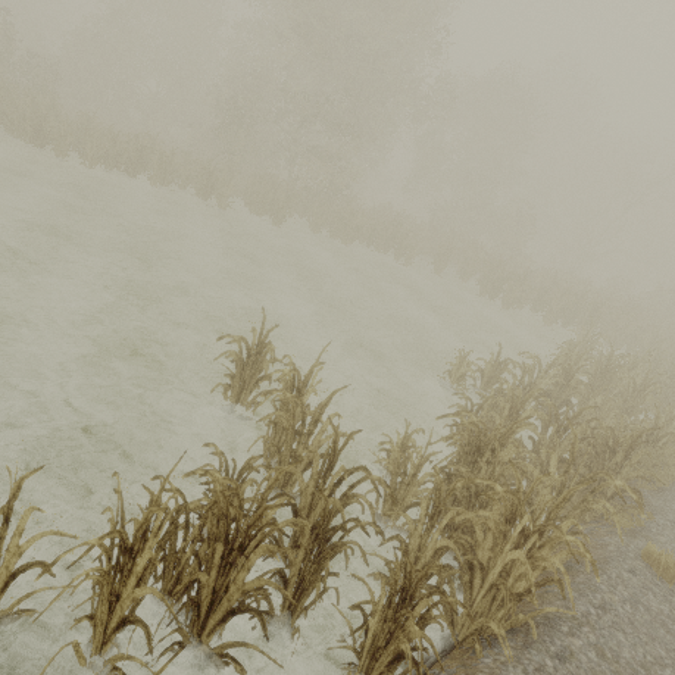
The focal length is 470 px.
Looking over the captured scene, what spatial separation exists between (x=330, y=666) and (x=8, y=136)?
20810 millimetres

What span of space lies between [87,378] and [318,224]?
15.4m

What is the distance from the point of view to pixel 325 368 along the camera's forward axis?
379 inches

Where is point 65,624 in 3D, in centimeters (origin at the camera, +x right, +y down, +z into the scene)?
(-213, 221, 369)

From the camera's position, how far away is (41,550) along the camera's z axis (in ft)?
13.4

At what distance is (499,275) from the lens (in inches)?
818

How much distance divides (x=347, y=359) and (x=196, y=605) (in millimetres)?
7310

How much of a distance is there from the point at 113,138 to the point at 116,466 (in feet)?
51.7

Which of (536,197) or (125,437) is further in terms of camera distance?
(536,197)

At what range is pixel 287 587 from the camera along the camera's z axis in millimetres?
3927

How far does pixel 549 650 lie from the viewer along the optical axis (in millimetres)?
4210

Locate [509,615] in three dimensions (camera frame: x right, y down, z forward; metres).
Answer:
(1.51, 2.47, 4.76)

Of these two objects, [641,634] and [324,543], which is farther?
[641,634]

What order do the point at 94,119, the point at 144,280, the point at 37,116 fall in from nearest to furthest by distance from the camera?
1. the point at 144,280
2. the point at 37,116
3. the point at 94,119

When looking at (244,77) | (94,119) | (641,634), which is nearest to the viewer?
(641,634)

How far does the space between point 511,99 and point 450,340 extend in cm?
2513

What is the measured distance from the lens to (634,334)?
68.4 feet

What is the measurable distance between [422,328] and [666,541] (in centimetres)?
858

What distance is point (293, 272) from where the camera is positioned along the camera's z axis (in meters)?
14.8

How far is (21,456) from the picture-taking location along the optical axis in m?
4.82

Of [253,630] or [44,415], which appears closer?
[253,630]

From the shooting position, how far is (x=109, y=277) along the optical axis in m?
9.51
